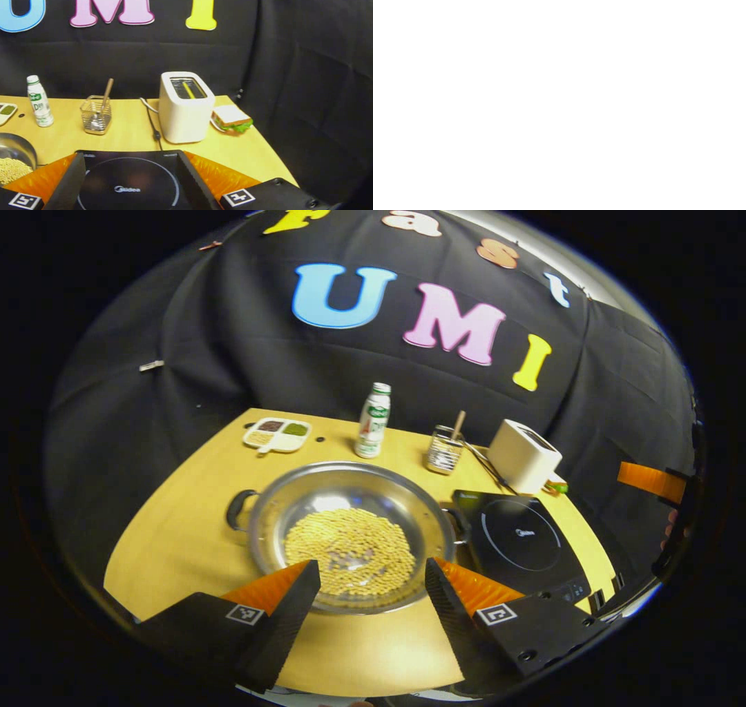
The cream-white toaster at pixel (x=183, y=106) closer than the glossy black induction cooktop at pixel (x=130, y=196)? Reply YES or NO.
NO
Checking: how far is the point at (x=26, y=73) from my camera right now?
approx. 64.1 cm
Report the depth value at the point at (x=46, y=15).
approx. 54.3 cm
